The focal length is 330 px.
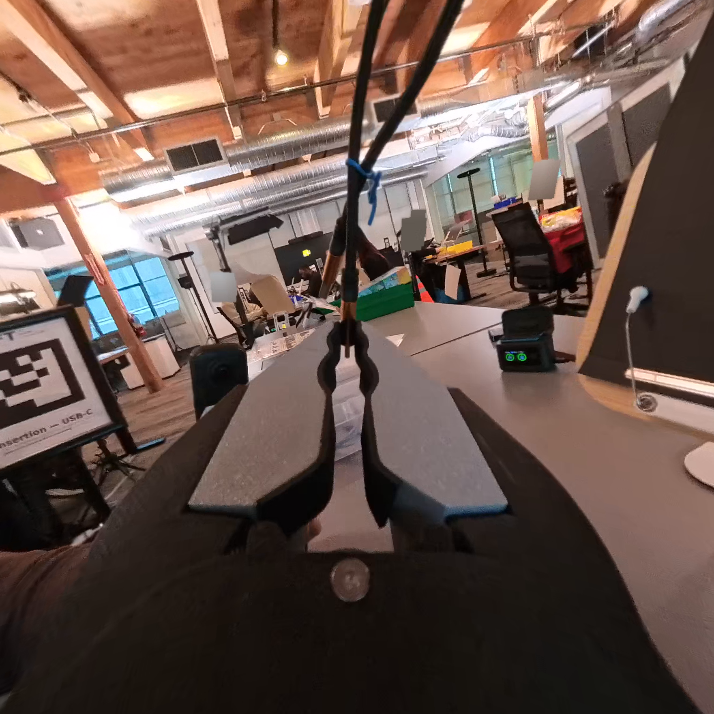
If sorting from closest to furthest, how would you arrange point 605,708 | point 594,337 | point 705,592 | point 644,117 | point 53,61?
point 605,708 < point 705,592 < point 594,337 < point 644,117 < point 53,61

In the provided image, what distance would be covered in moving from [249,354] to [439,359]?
0.959 meters

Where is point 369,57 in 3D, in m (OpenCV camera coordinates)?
(0.004, -0.093, 0.101)

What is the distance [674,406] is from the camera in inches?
8.53

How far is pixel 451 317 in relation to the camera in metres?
0.984

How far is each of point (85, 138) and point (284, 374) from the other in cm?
470.1

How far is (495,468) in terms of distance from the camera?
7.2 centimetres

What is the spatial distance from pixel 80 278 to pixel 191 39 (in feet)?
9.138

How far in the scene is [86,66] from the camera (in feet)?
9.624

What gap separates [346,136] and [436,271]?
7.412 feet

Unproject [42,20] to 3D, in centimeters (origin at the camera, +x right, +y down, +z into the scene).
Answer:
(-231.7, -247.9, 232.6)

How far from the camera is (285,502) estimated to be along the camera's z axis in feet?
0.218

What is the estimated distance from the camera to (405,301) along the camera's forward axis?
132.9cm

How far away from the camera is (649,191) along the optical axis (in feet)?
0.885

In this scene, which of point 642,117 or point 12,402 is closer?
point 642,117

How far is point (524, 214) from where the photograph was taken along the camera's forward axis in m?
2.291

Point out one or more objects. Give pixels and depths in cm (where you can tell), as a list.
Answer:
- blue twist tie (373, 195)
- green box (381, 300): 131.6 cm
- copper collar (348, 308): 13.1 cm
- framed marker sign (32, 387): 64.5 cm

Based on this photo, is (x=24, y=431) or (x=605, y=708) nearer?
(x=605, y=708)
